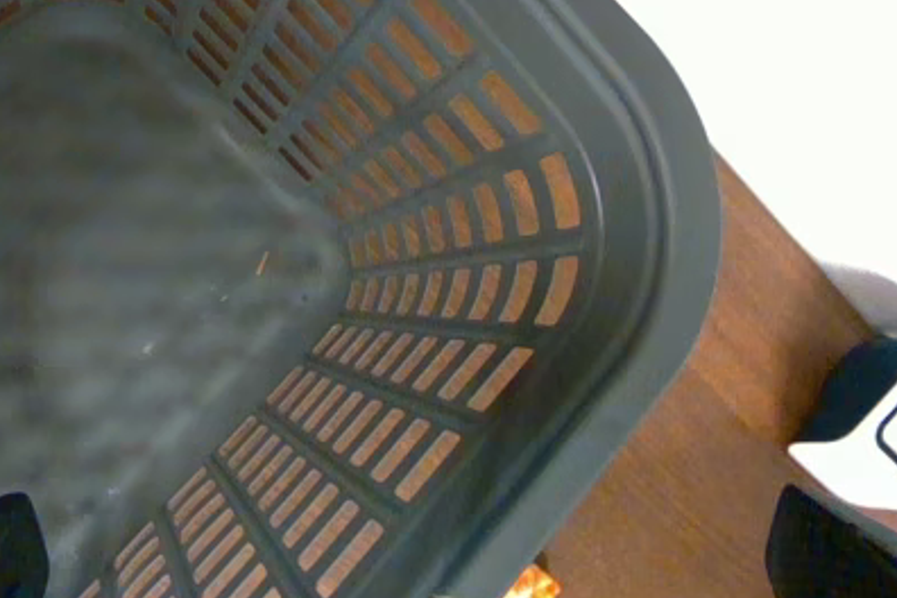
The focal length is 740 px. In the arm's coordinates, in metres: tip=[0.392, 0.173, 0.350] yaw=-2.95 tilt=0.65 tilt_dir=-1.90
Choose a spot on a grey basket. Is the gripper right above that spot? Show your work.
Grey basket: pixel (241, 272)
Where the gripper would land: (198, 386)
Offset right in the image ≈ 0.021 m
Offset up in the image ≈ 0.064 m
Image right, in the arm's axes = (cos(yaw), sin(yaw)) = (cos(-2.95), sin(-2.95)) = (-0.982, -0.190)
Image up, in the arm's axes = (-sin(yaw), cos(yaw)) = (0.190, -0.982)
Move = offset right · image right + offset up · image up = 0.021 · (-0.982, -0.190) + 0.064 · (0.190, -0.982) = (-0.008, -0.067) m
Target = tip + move = (0.392, 0.173) + (-0.008, -0.067) = (0.384, 0.106) m
Length of the move = √((-0.008)² + (-0.067)²) = 0.067 m
Lined up (within 0.02 m)? 0.067 ≥ 0.02, so no
